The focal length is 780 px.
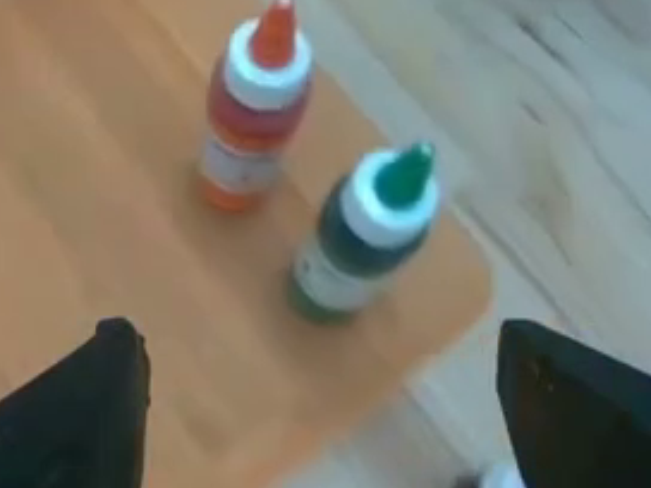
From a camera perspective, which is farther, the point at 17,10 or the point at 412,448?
the point at 17,10

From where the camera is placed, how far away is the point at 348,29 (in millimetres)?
380

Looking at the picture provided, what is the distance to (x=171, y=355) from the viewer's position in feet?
0.998

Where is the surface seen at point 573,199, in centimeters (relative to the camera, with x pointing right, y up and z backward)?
(11.4, 2.1, -37.4)

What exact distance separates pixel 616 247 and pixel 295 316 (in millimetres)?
155

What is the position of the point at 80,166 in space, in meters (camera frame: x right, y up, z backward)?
(-0.105, 0.033, -0.323)

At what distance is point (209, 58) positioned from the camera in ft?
1.169

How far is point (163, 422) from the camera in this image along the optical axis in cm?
29.5

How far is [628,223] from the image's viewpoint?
1.234 ft

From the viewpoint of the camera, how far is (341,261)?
264 millimetres

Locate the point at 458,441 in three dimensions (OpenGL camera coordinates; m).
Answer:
(0.052, -0.079, -0.320)

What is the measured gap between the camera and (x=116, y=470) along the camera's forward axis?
3.39 inches

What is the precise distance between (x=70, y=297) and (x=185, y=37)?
0.444ft

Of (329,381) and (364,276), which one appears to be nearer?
(364,276)

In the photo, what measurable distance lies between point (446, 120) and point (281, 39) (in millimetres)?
151

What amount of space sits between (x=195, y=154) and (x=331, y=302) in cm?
9.4

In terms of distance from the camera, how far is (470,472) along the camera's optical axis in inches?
12.48

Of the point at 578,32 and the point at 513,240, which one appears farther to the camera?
the point at 578,32

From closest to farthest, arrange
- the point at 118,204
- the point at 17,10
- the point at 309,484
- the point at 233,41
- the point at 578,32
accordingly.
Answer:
the point at 233,41, the point at 309,484, the point at 118,204, the point at 17,10, the point at 578,32

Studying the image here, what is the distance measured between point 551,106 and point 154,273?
0.211 meters

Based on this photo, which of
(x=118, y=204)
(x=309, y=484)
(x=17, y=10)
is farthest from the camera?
(x=17, y=10)

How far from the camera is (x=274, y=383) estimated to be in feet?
1.017

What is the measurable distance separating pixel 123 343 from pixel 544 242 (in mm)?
293
